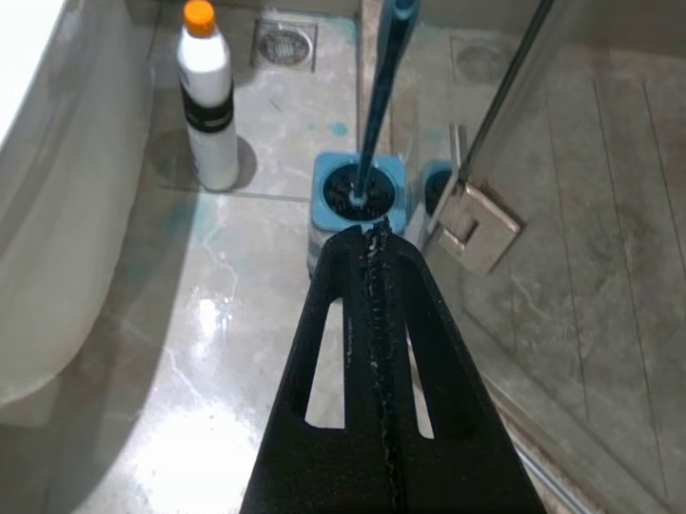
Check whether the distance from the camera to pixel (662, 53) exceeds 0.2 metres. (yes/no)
Yes.

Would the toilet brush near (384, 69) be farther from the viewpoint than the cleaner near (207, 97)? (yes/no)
No.

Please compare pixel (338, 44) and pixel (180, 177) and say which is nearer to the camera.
pixel (180, 177)

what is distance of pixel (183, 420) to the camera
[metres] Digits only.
0.702

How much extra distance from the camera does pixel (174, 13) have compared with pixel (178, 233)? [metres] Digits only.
0.173

